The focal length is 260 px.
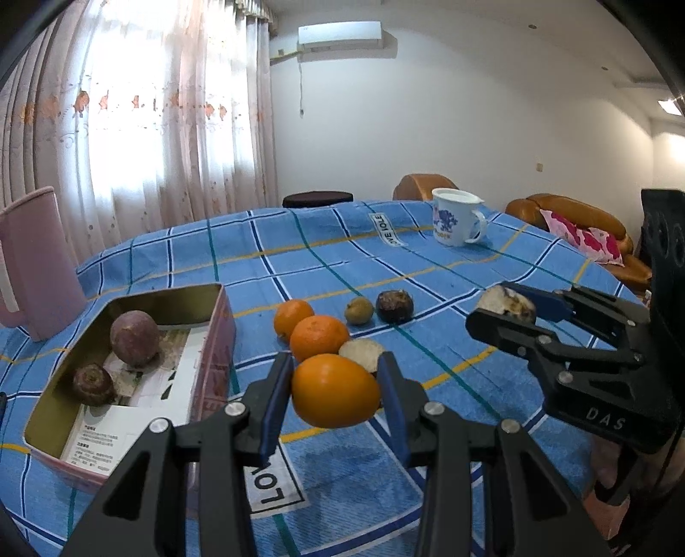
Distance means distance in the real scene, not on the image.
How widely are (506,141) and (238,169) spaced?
2.664 metres

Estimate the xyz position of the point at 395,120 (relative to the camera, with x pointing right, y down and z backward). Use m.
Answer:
(0.584, -1.667, -2.086)

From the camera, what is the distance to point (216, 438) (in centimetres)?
6.2

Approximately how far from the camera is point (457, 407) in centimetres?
15.9

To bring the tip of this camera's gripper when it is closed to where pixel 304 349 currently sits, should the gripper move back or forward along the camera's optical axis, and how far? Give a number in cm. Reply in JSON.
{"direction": "forward", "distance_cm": 5.8}

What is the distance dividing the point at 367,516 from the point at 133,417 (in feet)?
0.587

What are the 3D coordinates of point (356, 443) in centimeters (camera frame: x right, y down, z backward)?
(1.3, 9.2, -14.2)

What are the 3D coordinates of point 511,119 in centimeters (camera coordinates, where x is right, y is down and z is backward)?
(188.5, -185.1, -183.9)

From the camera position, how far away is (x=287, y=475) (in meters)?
0.122

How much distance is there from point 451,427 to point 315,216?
0.436 m

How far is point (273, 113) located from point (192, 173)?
1435 mm

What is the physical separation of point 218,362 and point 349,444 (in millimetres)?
107

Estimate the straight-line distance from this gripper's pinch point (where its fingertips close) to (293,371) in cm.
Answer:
2.5

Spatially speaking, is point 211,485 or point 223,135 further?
point 223,135

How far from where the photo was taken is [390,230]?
0.486 m

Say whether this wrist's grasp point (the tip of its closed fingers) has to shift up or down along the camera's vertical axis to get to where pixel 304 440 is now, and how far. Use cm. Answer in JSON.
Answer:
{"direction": "down", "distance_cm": 5.7}

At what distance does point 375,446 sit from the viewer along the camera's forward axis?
13.9 cm

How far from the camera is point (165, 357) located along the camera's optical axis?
0.205 metres

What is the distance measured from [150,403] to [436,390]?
223 millimetres

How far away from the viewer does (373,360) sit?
0.563 ft

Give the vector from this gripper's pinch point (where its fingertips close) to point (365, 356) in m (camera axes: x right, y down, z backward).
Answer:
(0.021, 0.009, -0.044)

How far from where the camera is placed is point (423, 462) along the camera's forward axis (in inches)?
2.52

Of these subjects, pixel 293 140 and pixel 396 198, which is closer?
pixel 396 198

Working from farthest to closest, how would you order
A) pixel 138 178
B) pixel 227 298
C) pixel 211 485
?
pixel 138 178
pixel 227 298
pixel 211 485

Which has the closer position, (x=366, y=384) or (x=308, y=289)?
(x=366, y=384)

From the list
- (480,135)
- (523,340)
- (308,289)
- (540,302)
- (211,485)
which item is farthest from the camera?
(480,135)

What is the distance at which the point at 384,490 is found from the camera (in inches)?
4.41
